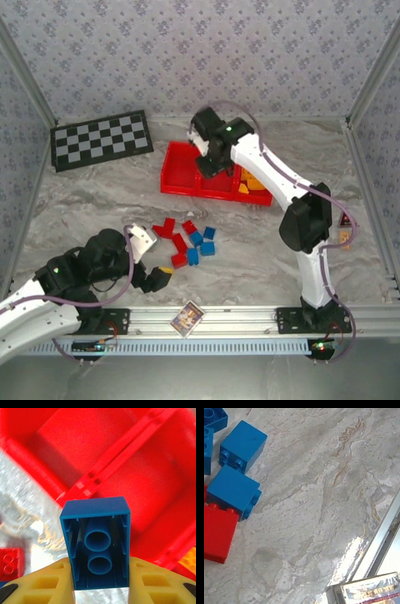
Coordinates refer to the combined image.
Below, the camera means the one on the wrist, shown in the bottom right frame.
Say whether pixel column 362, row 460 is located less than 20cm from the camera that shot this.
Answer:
No
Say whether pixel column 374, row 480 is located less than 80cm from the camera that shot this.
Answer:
Yes
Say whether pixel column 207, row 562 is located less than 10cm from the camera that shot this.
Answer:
No
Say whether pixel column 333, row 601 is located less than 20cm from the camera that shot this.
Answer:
No
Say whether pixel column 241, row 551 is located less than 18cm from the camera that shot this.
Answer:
No
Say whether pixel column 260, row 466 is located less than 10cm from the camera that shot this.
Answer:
No
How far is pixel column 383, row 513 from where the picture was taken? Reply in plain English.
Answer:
From the lens, pixel column 383, row 513 is about 31.8cm away.
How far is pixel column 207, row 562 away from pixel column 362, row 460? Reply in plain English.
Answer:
Taking depth into account, pixel column 207, row 562 and pixel column 362, row 460 are 21.0cm apart.
